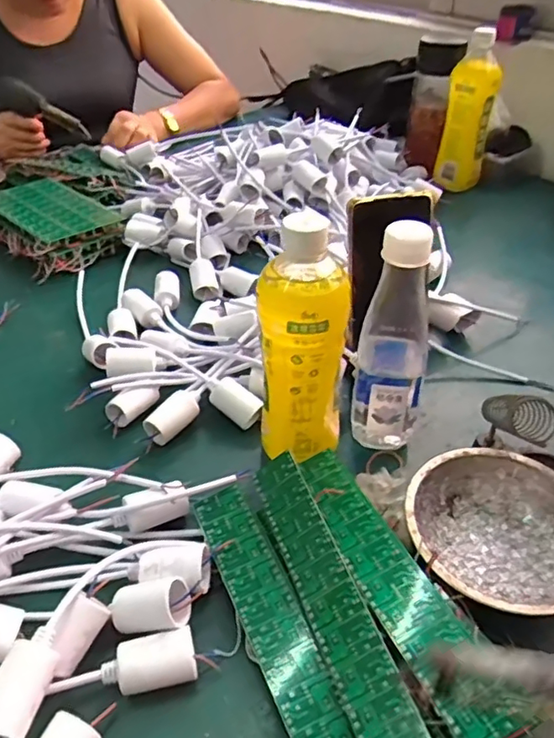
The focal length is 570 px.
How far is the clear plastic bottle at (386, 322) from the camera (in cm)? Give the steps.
Endpoints: (401, 220), (384, 450)
Physical span ≈ 18.0 cm
Span in pixels = sqrt((401 - 384)^2 + (450 - 220)^2) = 231 px
Depth = focal length * physical span / span in pixels = 570 * 18.0 / 231 = 44.4 cm
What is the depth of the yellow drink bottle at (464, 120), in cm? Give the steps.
Endpoints: (489, 26), (449, 191)
Physical span ≈ 25.5 cm
Span in pixels = sqrt((489 - 449)^2 + (191 - 26)^2) = 170 px
Depth = focal length * physical span / span in pixels = 570 * 25.5 / 170 = 85.5 cm
